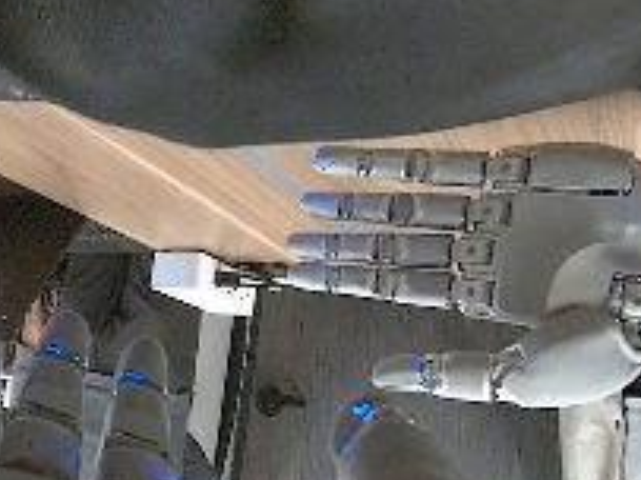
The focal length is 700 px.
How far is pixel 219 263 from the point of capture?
2.624ft

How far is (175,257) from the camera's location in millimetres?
790

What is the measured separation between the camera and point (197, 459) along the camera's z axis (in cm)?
153.9

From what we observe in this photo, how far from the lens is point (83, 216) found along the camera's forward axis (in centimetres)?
73.2

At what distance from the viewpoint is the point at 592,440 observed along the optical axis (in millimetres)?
1331

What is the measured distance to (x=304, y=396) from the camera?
1806mm

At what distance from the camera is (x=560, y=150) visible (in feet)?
1.389

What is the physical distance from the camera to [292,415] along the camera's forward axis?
5.926 ft

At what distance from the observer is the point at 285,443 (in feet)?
5.892

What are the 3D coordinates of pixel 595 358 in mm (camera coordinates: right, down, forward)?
(138, 60, 406)
